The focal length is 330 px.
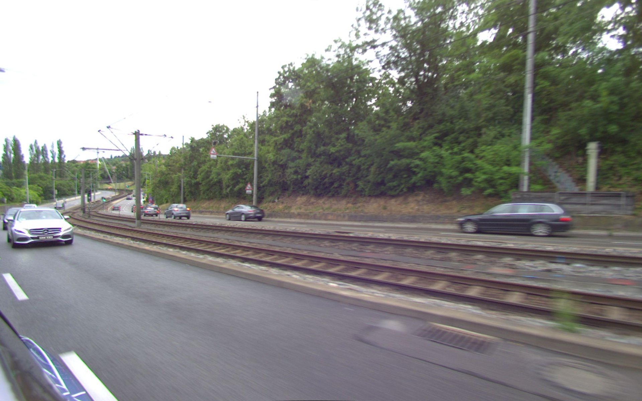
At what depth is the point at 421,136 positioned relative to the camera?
2190 cm

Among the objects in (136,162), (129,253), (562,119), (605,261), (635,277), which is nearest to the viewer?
(635,277)

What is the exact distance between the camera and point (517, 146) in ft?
61.2

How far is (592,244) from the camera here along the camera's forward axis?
10421mm

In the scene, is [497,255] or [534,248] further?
[534,248]

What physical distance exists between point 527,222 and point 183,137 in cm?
5353

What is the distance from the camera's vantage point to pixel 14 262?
8.56 metres

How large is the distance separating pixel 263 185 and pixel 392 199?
1471cm

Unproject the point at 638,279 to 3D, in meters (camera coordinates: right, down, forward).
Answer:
(5.83, 1.40, 6.03)

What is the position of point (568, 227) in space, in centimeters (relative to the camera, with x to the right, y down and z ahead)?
(974, 107, 1286)

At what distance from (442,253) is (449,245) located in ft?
1.88

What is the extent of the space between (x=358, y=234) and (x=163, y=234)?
381 inches

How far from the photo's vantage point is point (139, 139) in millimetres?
23256

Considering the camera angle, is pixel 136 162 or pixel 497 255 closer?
pixel 497 255

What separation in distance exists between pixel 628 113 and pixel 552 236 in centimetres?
764

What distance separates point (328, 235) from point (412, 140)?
378 inches

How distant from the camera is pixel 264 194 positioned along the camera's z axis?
35.3 meters

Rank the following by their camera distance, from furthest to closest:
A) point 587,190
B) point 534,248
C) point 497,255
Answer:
point 587,190 → point 534,248 → point 497,255

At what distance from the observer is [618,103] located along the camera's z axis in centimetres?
1493

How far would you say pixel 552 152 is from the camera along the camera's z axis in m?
18.8

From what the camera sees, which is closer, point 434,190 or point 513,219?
point 513,219

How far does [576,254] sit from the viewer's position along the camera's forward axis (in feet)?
24.2

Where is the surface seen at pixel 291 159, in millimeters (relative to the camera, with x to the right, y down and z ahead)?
(-2362, -3616, 31415)
